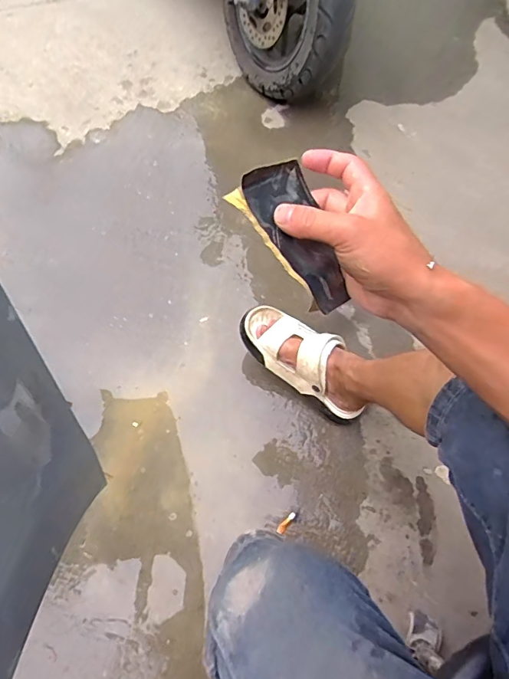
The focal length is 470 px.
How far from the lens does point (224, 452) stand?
0.786 m

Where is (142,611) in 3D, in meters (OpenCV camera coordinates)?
(-0.165, 0.403, 0.693)

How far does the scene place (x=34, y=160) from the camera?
1.057m

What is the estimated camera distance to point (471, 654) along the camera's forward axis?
52.3 cm

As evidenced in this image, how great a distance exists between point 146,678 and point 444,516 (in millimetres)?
505

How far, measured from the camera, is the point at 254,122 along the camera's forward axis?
1.127m

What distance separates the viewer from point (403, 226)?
317 millimetres

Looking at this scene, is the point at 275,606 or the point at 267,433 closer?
the point at 275,606

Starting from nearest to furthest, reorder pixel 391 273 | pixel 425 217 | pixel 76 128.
1. pixel 391 273
2. pixel 425 217
3. pixel 76 128

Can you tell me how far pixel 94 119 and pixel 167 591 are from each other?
102.1 cm

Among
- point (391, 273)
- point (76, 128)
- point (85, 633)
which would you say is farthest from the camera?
point (76, 128)

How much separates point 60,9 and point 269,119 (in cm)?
69.9

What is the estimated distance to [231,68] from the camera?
1167 mm

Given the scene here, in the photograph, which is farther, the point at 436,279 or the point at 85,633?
the point at 85,633

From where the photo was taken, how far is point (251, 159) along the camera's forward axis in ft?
3.664

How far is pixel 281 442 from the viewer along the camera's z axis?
31.26 inches

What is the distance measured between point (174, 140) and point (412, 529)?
94.9cm

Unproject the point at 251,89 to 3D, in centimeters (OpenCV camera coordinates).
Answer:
(-0.8, -61.6, 114.9)

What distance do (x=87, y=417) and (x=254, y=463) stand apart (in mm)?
296

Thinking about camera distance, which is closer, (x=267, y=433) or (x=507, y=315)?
(x=507, y=315)

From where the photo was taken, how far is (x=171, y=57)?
121.2 cm

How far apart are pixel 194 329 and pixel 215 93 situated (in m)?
0.649

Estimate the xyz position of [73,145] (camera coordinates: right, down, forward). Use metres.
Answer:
(-0.416, -0.446, 1.076)
